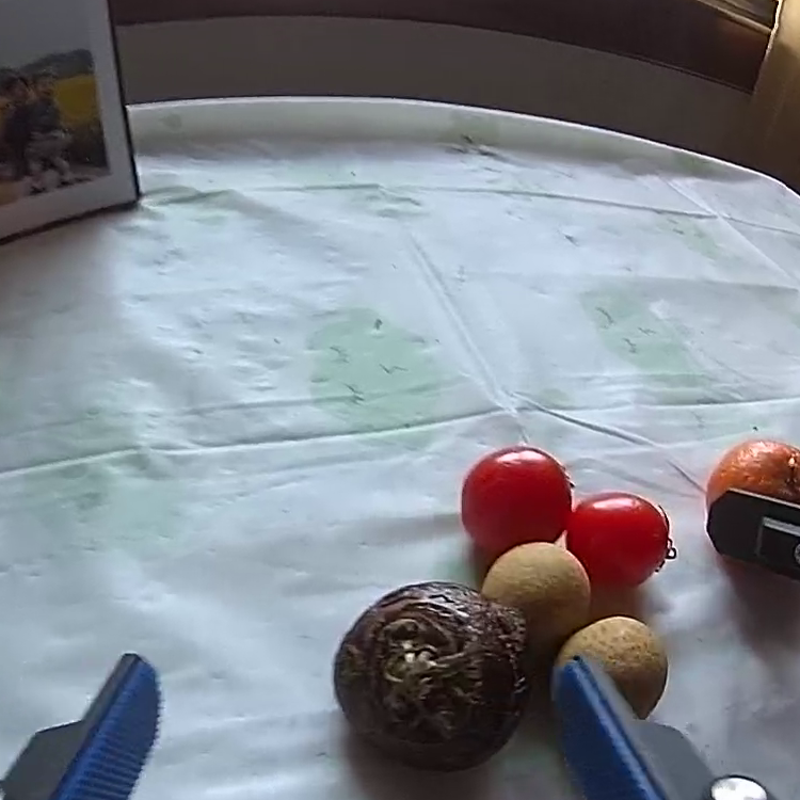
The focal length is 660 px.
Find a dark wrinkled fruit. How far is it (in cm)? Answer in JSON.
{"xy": [433, 665], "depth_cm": 12.2}
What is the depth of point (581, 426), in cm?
21.3
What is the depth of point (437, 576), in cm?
16.8
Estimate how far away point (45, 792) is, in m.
0.07
